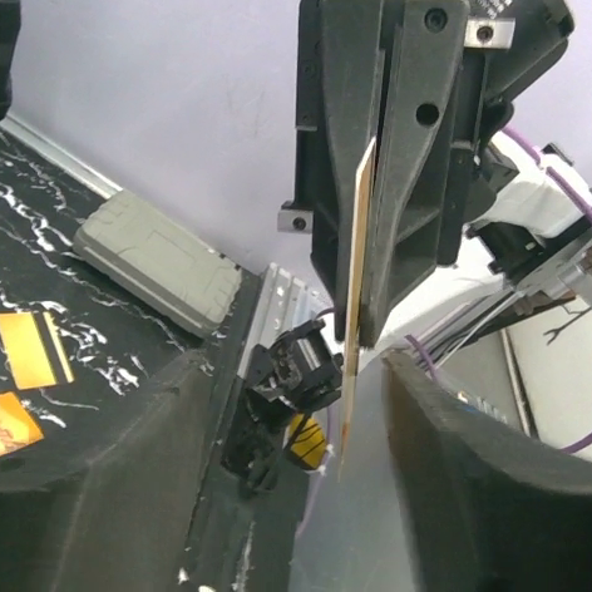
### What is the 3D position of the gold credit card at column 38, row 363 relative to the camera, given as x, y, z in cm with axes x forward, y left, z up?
52.9, 25.6, -6.5

